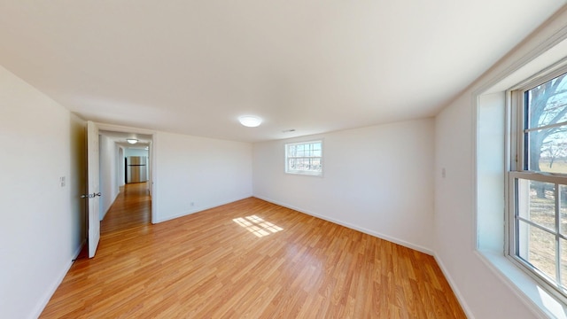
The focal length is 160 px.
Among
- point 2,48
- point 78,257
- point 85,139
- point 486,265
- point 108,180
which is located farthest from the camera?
point 108,180

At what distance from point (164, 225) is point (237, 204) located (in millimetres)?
1782

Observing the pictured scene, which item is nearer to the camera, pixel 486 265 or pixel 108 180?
pixel 486 265

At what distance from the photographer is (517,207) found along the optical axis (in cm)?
121

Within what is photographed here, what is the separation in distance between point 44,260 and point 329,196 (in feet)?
12.8

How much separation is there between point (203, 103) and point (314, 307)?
2.43 metres

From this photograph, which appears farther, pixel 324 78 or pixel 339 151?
pixel 339 151

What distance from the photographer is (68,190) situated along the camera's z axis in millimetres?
2068

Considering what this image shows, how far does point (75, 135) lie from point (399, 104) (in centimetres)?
442

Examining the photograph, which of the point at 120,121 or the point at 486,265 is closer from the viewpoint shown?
the point at 486,265

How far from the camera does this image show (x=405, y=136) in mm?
2539

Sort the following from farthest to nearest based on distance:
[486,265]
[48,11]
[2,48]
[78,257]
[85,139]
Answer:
1. [85,139]
2. [78,257]
3. [486,265]
4. [2,48]
5. [48,11]

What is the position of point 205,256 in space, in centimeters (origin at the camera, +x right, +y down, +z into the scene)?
(-111, 138, 224)

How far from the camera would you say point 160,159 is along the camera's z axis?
3.43m

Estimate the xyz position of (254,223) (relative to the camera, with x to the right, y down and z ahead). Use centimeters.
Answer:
(-61, 137, 335)

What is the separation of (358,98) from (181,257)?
3.08 m

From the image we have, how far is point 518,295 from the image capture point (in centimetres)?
95

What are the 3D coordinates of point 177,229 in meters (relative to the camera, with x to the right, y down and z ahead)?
(-2.08, 1.36, 3.09)

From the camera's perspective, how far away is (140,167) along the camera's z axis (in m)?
8.95

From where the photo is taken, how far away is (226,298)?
1587mm

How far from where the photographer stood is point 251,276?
1874 millimetres

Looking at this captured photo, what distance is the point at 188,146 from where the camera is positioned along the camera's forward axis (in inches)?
152

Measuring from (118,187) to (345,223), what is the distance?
8496mm
